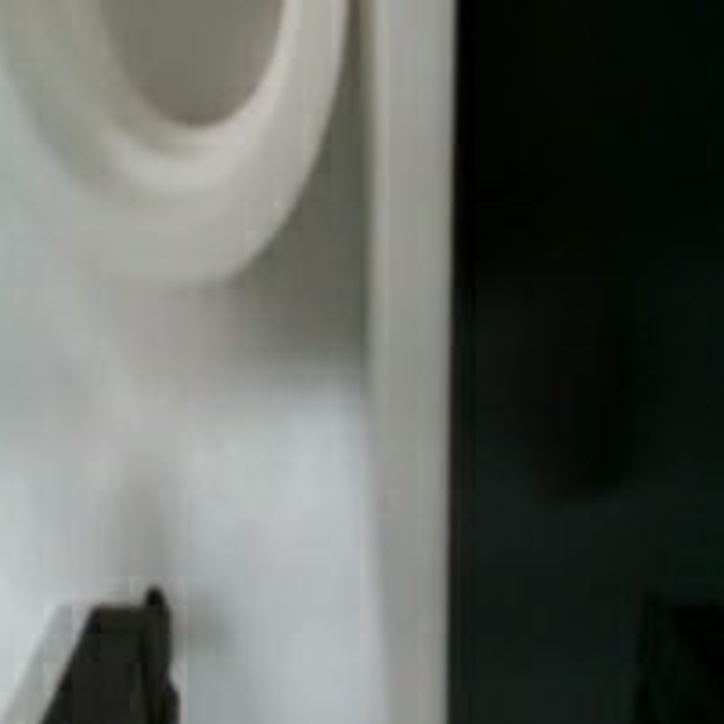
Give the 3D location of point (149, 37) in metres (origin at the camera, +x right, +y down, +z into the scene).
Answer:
(-0.030, -0.026, 0.081)

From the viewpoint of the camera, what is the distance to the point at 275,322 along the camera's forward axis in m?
0.092

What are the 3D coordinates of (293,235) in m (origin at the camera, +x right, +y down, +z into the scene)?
(-0.011, -0.011, 0.089)

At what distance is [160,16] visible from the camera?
8.1 centimetres

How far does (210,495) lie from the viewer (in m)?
0.098

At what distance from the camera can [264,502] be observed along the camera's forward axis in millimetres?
99

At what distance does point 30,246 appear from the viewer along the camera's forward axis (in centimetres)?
8.6

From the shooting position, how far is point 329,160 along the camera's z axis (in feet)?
0.287

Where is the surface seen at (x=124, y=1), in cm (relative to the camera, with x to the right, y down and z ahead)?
(-3.3, -2.8, 8.0)

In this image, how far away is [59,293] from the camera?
0.289 ft

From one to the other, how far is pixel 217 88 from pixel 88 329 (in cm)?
3.0

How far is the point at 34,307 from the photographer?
8.8 centimetres

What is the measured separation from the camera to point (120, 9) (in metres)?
0.080
